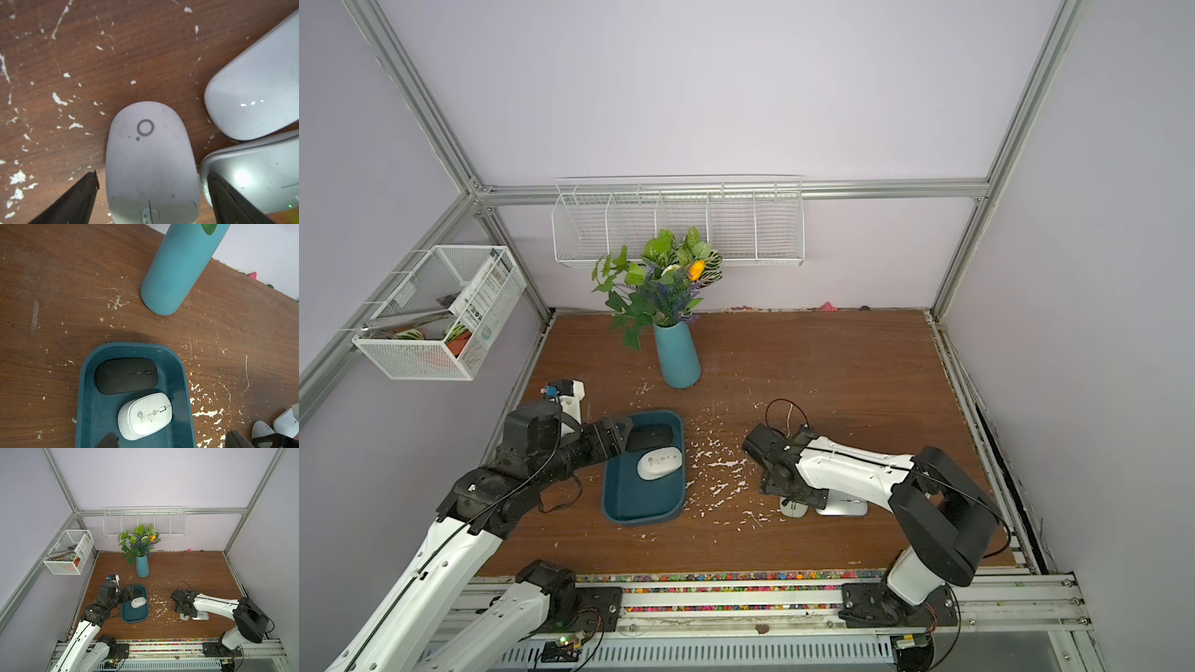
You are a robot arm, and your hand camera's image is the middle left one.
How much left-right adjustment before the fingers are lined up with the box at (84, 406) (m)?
0.113 m to the left, more or less.
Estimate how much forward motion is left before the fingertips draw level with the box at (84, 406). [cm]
The box at (84, 406) is 9.4 cm ahead.
